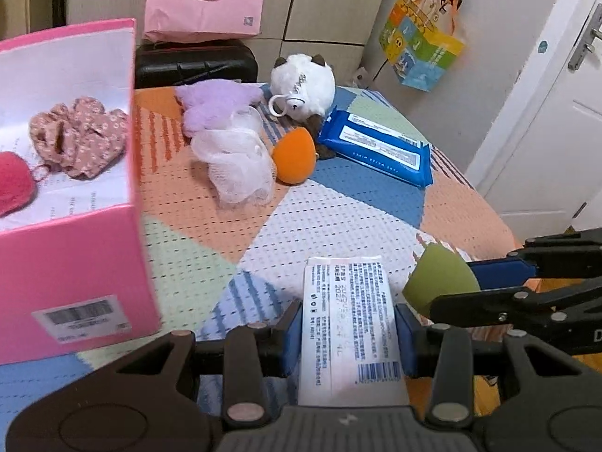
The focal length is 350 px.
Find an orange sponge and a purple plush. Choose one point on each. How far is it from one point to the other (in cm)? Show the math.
Orange sponge: pixel (295, 158), depth ≈ 29.7 cm
Purple plush: pixel (216, 102), depth ≈ 32.5 cm
Gap in the image plane ≈ 11.3 cm
Depth gap = 32.5 - 29.7 = 2.8 cm
Total distance = √(gap in the image plane² + depth gap²) = √(11.3² + 2.8²) = 11.6 cm
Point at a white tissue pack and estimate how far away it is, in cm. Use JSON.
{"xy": [349, 315], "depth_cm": 14.7}
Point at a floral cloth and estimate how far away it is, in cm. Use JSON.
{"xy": [80, 135], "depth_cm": 23.5}
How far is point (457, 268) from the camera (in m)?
0.192
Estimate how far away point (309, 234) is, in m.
0.283
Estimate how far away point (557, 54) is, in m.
0.681
